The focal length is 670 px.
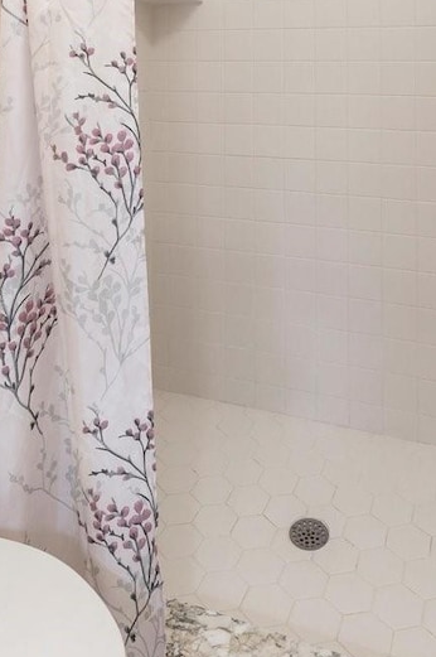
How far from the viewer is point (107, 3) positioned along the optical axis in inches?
38.1

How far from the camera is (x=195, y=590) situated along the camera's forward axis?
1.52 meters

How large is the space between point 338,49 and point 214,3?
44 cm

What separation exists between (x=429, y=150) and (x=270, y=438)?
0.98 meters

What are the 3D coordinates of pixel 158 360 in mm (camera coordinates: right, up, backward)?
(-202, -100, -2393)

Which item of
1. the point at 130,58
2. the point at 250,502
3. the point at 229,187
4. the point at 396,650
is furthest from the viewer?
the point at 229,187

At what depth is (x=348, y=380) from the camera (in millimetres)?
2089

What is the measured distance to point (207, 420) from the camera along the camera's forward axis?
220 centimetres

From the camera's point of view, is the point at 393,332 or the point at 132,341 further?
the point at 393,332

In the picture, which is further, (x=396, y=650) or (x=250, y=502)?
(x=250, y=502)

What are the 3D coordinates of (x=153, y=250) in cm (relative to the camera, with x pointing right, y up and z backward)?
(-22, 27, -229)

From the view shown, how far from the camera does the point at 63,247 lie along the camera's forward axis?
105 cm

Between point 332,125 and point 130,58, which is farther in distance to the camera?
point 332,125

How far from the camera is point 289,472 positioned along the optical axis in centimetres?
191

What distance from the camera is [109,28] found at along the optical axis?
974 millimetres

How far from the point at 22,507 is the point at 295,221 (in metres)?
1.19

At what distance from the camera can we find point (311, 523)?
1.70m

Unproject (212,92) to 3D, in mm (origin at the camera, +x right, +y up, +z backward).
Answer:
(-21, 755, -2074)

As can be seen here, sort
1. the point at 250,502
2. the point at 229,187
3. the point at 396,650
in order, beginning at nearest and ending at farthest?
1. the point at 396,650
2. the point at 250,502
3. the point at 229,187

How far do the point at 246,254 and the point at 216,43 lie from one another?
677 millimetres

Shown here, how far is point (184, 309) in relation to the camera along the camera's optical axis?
2.31m

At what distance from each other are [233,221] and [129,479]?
3.96 feet

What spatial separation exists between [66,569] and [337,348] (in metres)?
1.25
